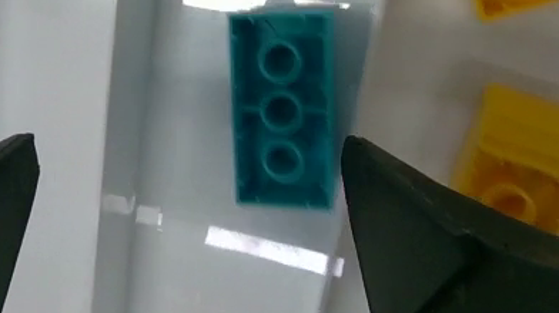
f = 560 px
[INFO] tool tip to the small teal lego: 42 millimetres
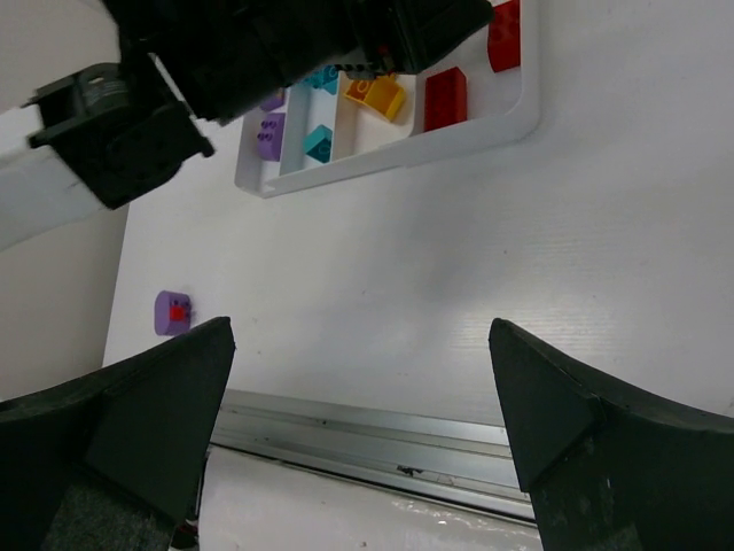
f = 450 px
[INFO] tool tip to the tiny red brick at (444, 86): 320 millimetres
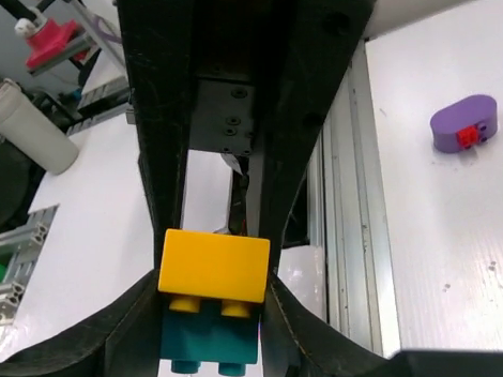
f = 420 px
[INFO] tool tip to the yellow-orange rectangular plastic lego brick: 26 millimetres
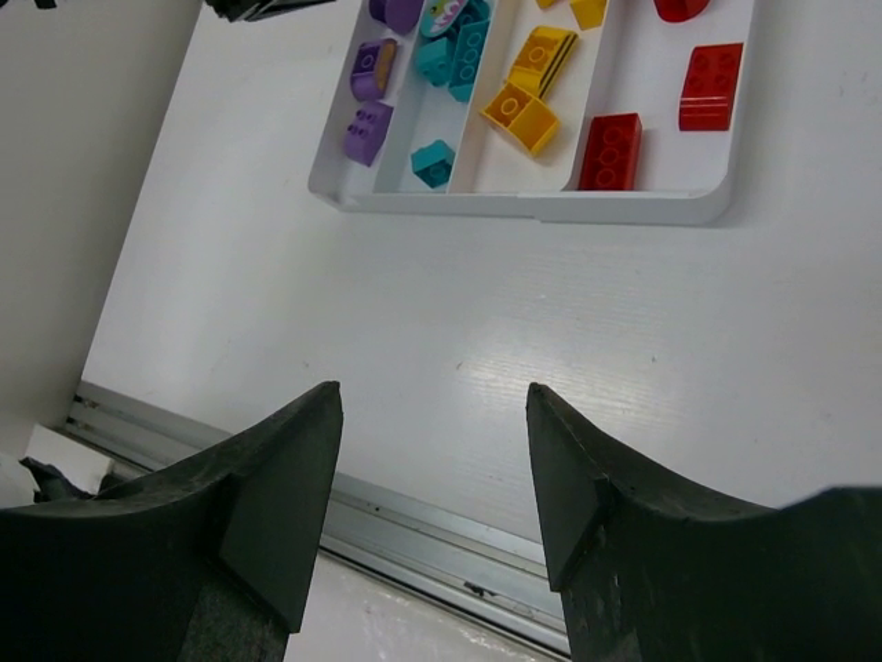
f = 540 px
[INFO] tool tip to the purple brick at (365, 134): 418 millimetres
